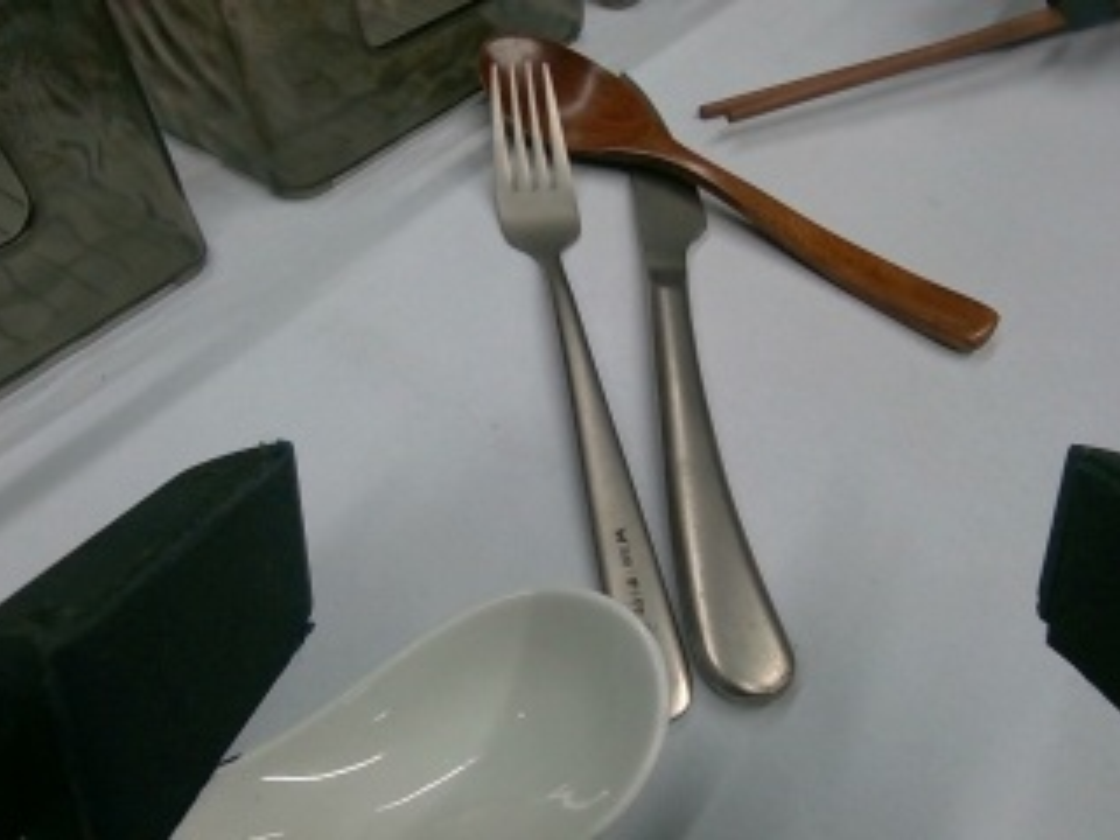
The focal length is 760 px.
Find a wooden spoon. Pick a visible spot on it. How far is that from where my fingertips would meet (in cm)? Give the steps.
Where the fingertips would meet: pixel (670, 470), depth: about 11.4 cm
Wooden spoon: pixel (617, 131), depth: about 24.0 cm
Ahead = object depth - fingertip depth = 24.0 - 11.4 = 12.6 cm
Right of the fingertips: about -0.6 cm
Down from the fingertips: about -9.9 cm
Distance = sqrt(ahead^2 + right^2 + down^2) = sqrt(12.6^2 + (-0.6)^2 + (-9.9)^2) = 16.0 cm
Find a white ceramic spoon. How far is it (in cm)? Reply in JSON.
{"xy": [495, 740], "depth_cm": 12.6}
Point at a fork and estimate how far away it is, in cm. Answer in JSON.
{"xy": [537, 183], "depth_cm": 22.9}
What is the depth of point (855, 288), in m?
0.213
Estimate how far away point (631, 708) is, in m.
0.120
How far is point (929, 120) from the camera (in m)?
0.280
